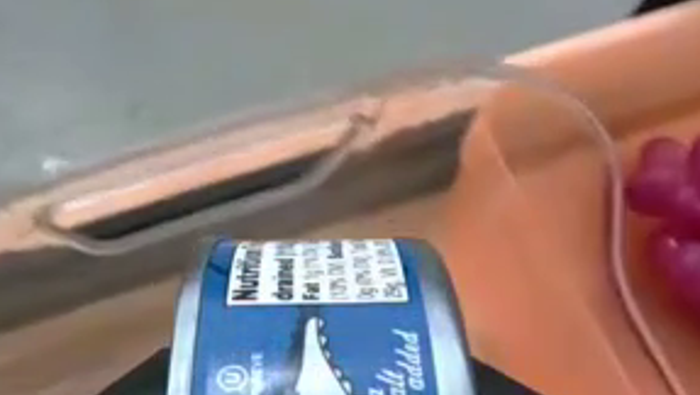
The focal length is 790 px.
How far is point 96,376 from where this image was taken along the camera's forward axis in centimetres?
23.4

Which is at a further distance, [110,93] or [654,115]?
[110,93]

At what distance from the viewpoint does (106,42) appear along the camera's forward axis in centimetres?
130.3

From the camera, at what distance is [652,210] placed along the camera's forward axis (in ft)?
0.94

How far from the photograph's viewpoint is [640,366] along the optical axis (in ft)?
0.89

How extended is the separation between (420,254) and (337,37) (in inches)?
52.58

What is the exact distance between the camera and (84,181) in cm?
15.7

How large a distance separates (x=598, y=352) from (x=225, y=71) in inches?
44.34

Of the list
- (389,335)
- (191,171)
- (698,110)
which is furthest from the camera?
(698,110)

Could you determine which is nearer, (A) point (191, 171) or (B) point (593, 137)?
(A) point (191, 171)

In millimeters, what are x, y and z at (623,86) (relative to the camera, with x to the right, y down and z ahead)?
(87, -35, 271)

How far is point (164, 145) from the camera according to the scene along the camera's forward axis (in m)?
0.16

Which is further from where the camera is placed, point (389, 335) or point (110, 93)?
point (110, 93)

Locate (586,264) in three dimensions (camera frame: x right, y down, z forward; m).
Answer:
(0.080, 0.023, 0.284)

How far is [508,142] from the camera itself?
0.27 m

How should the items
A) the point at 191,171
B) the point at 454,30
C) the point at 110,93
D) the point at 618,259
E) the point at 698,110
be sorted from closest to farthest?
the point at 191,171, the point at 618,259, the point at 698,110, the point at 110,93, the point at 454,30

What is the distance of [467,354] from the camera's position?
0.288 feet

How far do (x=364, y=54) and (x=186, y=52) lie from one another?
308 millimetres

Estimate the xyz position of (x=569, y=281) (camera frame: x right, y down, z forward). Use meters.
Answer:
(0.073, 0.029, 0.281)

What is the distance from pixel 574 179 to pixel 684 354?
0.07 m

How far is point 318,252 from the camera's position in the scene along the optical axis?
9.9 cm

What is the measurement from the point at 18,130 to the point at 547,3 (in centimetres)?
97.4
